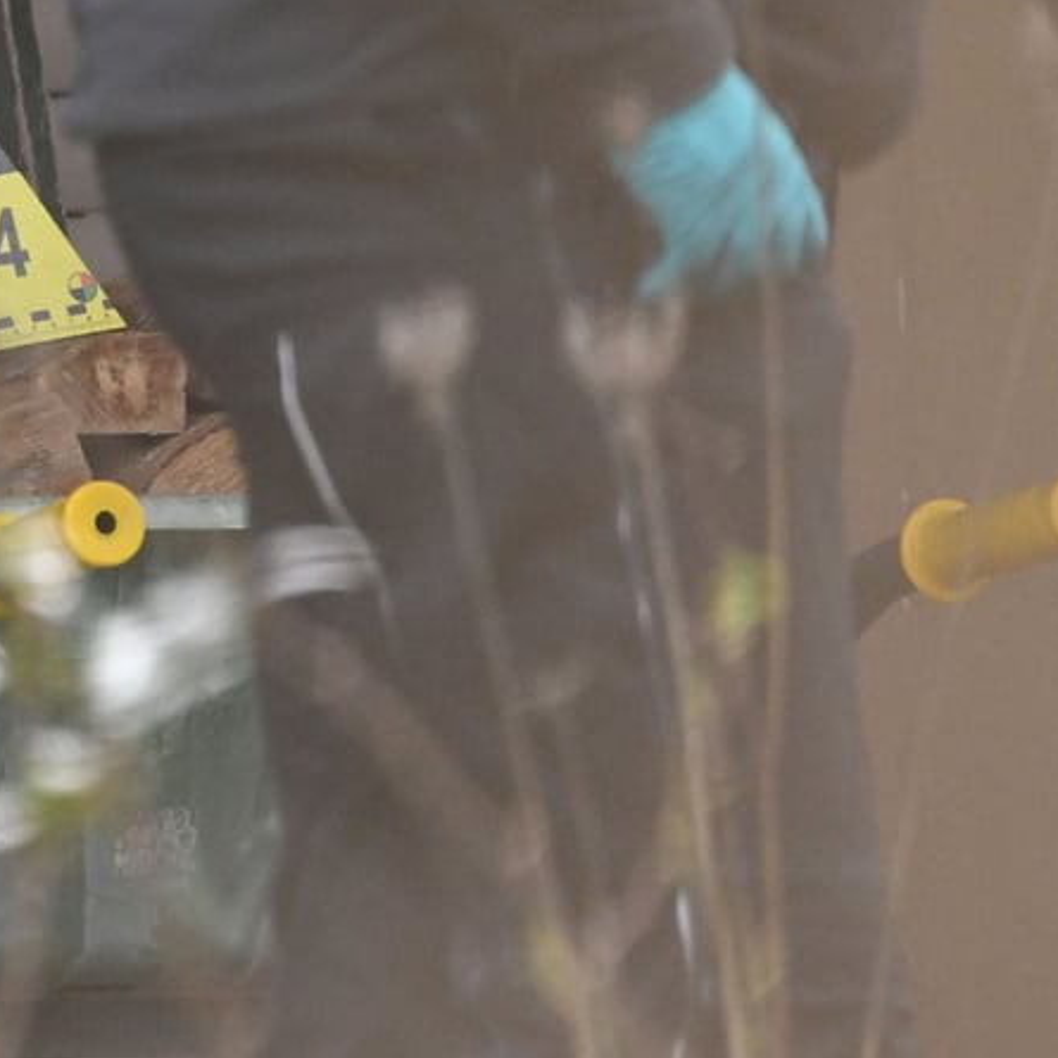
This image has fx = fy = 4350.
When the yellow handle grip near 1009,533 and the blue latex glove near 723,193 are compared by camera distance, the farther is the yellow handle grip.
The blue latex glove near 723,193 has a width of 0.1 m.
